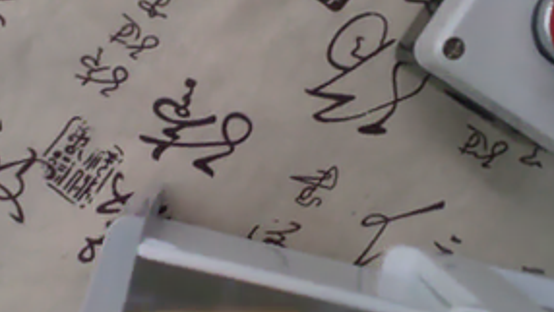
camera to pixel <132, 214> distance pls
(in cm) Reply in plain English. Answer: The depth is 34.5 centimetres.
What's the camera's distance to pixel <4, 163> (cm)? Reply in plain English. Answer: Around 34.1 centimetres.
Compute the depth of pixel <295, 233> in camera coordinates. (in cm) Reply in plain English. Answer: About 35.2 centimetres.
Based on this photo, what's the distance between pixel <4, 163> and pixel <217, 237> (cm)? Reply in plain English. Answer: That's roughly 9.0 centimetres.
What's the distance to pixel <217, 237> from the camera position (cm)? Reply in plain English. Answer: Close to 33.4 centimetres.
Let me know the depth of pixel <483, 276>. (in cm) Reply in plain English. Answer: It's about 32.7 centimetres away.
